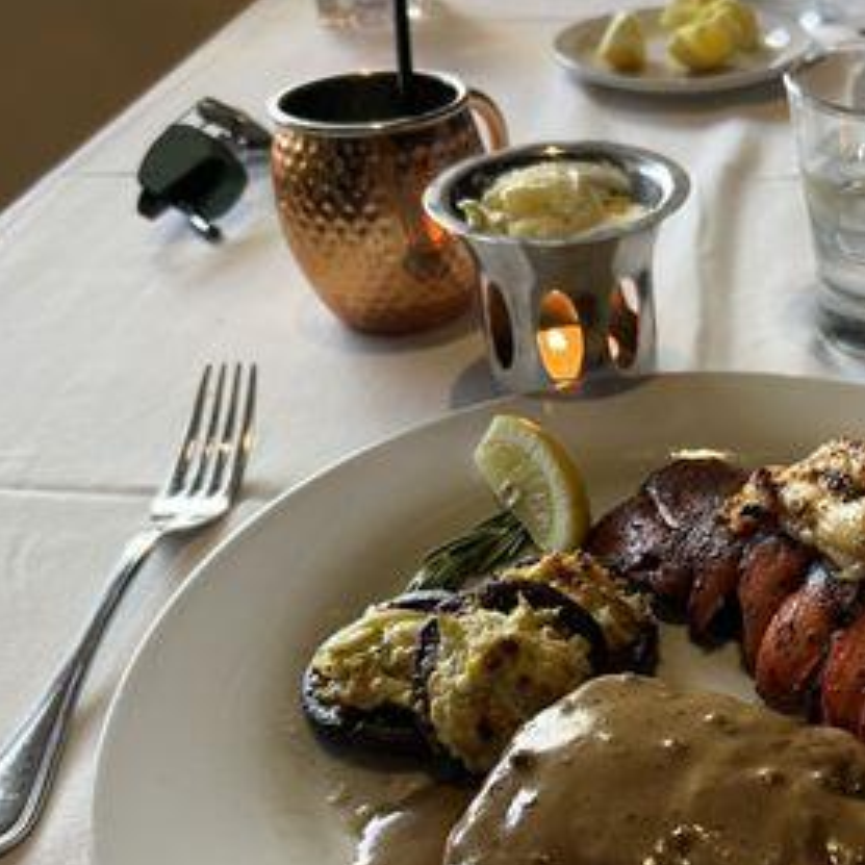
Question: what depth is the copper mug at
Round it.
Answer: Around 75 cm.

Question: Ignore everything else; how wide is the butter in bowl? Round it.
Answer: Around 9 cm.

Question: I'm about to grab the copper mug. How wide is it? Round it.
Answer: Around 10 cm.

